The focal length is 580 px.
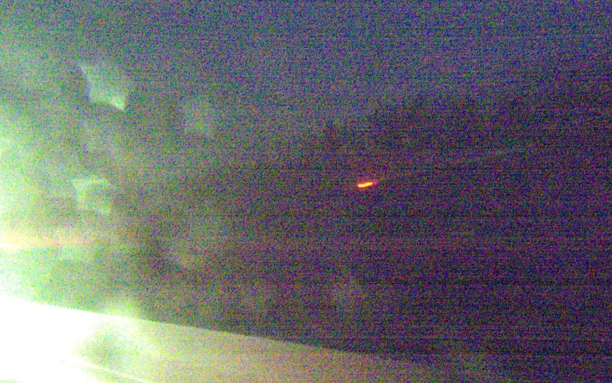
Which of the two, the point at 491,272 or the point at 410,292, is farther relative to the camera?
the point at 410,292

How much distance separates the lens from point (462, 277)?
4.29 meters

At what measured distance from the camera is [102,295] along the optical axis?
24.0 feet

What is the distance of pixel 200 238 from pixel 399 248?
148 feet

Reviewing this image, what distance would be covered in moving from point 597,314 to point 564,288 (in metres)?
0.40

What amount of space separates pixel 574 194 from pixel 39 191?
34.0 metres

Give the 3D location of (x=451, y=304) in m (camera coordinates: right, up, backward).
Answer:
(1.03, -0.78, -3.96)

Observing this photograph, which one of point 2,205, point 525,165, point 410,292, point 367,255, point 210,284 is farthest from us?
point 2,205

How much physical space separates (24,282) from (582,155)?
93.4 ft

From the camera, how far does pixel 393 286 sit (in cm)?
461

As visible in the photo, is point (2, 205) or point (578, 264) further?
point (2, 205)

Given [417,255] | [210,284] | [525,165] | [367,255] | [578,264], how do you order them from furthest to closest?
[525,165] → [210,284] → [367,255] → [417,255] → [578,264]

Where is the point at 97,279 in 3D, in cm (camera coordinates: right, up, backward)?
(-290, -122, -845)

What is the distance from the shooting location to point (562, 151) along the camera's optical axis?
32.7m

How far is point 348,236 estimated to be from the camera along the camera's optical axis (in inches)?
228

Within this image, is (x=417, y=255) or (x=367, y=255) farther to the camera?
(x=367, y=255)

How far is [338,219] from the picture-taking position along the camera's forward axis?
17.8 ft

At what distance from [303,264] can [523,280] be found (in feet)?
8.08

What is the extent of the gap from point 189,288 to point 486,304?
3.79 metres

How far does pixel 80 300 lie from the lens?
741cm

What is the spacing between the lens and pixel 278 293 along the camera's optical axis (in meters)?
5.45

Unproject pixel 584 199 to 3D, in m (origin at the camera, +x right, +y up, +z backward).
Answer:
(13.09, -0.34, -26.06)

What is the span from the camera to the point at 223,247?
40.2 m
